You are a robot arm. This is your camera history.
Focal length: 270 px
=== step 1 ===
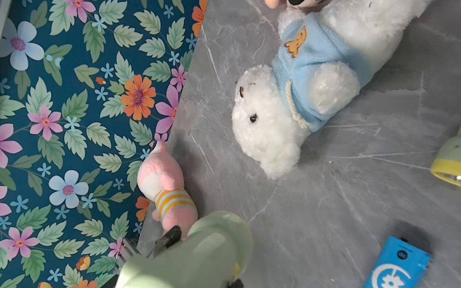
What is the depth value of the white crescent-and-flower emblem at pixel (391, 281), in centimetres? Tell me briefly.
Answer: About 27 centimeters.
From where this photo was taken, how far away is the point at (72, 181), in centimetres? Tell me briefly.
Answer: Approximately 57 centimeters.
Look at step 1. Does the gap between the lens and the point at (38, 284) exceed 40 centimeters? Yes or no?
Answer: Yes
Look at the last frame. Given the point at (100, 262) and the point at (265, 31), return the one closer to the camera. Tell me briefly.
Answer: That would be the point at (265, 31).
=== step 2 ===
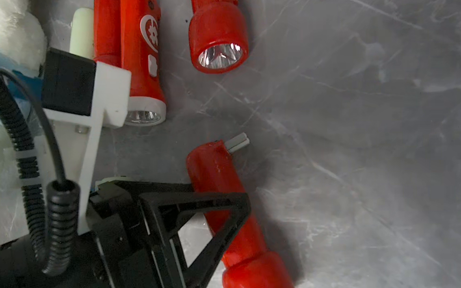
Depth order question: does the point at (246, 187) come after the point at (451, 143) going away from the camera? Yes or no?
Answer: Yes
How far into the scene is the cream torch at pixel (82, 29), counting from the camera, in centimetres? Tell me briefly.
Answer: Looks like 29 centimeters.
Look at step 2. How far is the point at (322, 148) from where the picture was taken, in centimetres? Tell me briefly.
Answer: 21 centimeters from the camera.
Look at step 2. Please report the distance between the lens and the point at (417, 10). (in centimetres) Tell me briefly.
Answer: About 20 centimeters.
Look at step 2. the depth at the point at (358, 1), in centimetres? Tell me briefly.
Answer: It's 21 centimeters away.
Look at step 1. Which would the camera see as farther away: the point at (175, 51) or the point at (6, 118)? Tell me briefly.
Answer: The point at (175, 51), I'd say.
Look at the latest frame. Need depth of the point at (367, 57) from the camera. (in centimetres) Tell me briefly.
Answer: Depth: 21 centimeters.
